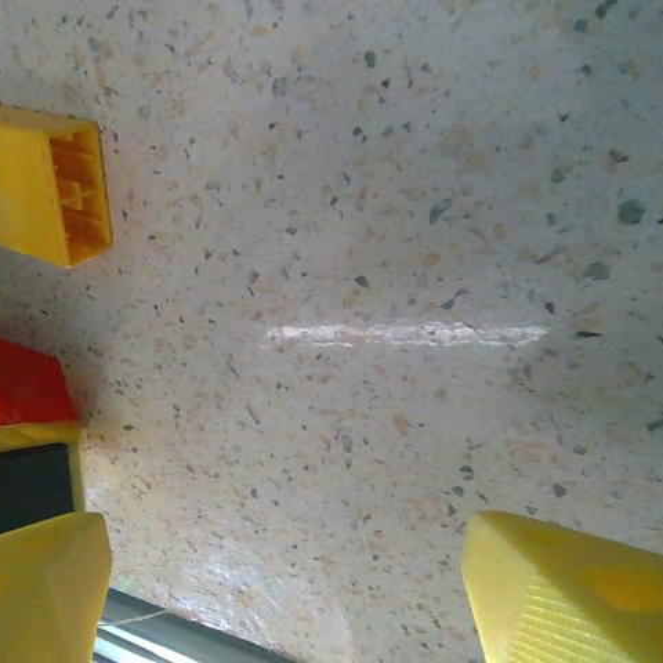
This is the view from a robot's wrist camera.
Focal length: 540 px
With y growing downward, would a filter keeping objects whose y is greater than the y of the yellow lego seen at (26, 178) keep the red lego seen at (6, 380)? Yes.
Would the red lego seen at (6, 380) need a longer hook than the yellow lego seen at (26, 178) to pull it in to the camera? Yes.
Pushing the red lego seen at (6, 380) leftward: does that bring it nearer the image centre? No.
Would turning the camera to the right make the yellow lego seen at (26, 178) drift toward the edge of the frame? Yes.
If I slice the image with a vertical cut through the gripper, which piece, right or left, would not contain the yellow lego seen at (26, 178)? Right.
